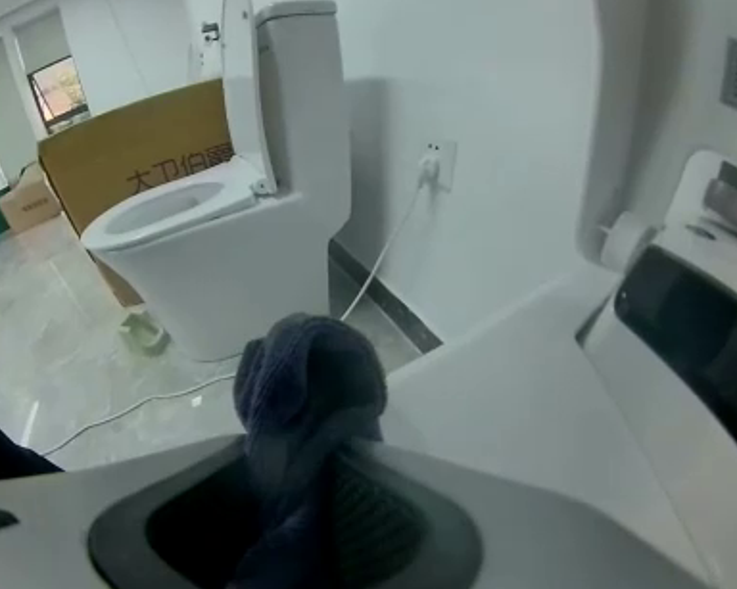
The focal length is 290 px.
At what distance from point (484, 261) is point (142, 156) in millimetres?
903

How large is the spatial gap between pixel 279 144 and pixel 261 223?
0.150 metres

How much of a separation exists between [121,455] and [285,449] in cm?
72.8

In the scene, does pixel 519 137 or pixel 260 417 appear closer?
pixel 260 417

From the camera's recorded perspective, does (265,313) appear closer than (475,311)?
No

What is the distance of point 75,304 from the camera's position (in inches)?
32.37

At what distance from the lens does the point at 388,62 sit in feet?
1.504

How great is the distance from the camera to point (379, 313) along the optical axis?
0.851m

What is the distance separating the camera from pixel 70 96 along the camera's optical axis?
1.899 metres

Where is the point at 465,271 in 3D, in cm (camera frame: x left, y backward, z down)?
(-17.7, -53.7, -4.1)

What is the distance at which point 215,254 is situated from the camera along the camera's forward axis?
0.497 m

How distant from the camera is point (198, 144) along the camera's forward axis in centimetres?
69.8

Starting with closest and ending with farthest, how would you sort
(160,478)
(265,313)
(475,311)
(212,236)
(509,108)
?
(160,478)
(509,108)
(212,236)
(475,311)
(265,313)

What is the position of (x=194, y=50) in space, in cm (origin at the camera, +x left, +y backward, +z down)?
(93.7, -120.6, -149.9)

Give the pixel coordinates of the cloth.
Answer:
[306,375]

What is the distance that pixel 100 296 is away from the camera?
868mm

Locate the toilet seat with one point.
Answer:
(248, 100)

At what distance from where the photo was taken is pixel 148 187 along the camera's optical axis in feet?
2.205

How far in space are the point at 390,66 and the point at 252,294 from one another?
543 mm
